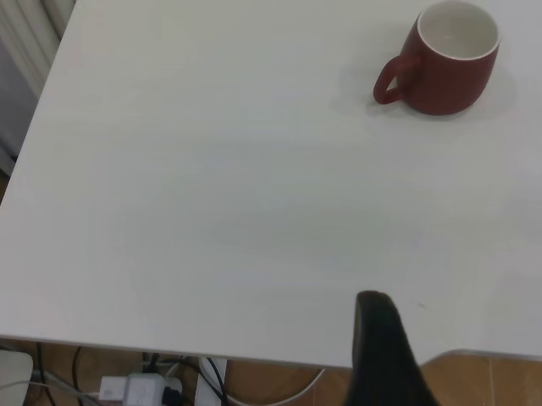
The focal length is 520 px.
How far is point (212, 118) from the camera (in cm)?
56.4
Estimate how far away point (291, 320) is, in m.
0.46
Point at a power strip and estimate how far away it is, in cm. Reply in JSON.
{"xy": [140, 389], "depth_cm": 125.5}
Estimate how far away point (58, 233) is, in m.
0.51
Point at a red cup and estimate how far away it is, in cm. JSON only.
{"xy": [449, 63], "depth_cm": 49.2}
